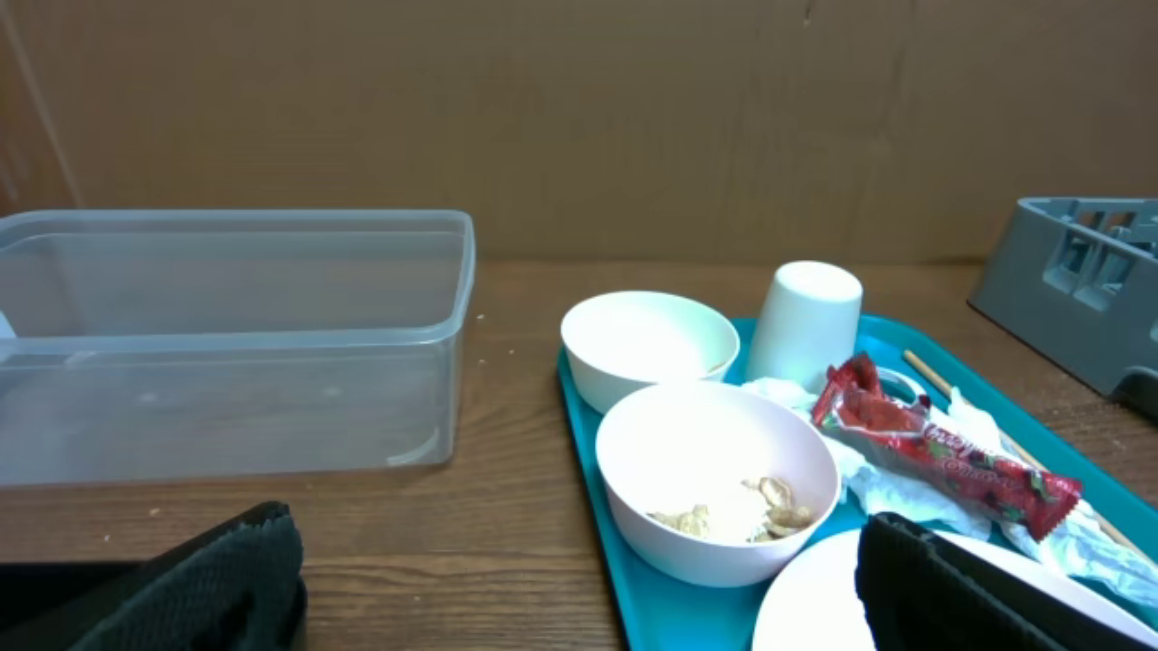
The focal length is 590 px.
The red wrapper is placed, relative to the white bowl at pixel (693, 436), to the right in this shot.
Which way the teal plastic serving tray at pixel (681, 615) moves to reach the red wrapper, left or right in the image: right.
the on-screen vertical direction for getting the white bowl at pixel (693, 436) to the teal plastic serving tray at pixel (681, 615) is down
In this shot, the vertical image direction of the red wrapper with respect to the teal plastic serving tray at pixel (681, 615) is up.
